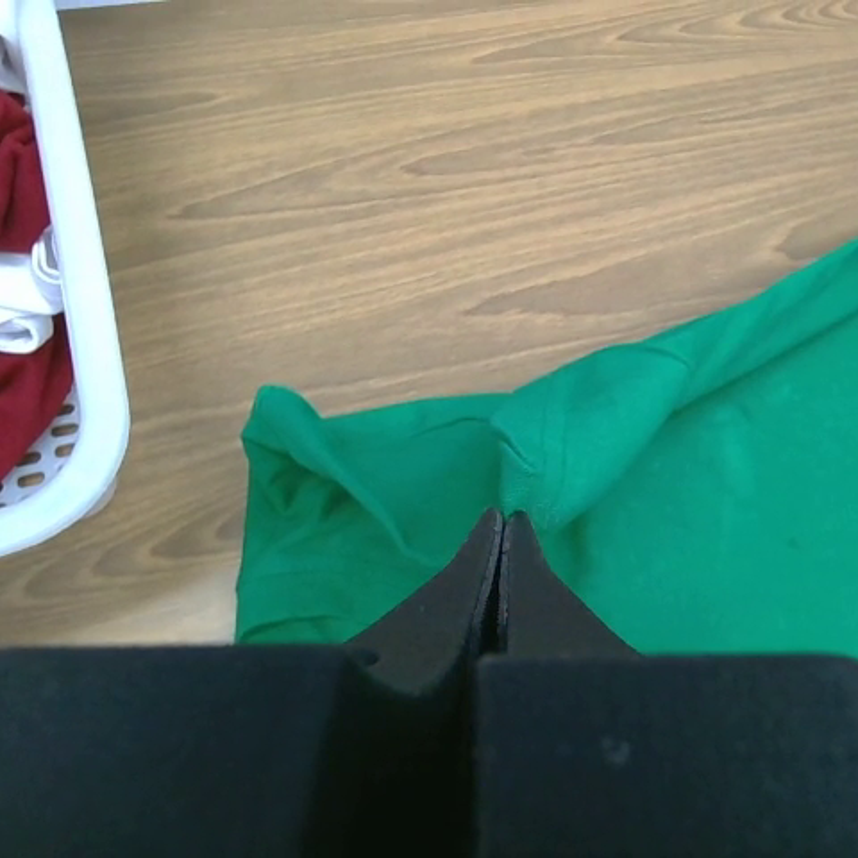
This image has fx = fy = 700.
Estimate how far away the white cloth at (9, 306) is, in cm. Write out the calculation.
True size ≈ 4.0 cm
Endpoints: (9, 254), (9, 353)
Size in the image = 353 - 254 = 99 px
Distance from the camera = focal length · true size / size in the image = 700 · 4.0 / 99 = 28.3 cm
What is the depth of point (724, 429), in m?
0.359
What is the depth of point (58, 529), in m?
0.205
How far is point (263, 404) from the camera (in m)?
0.293
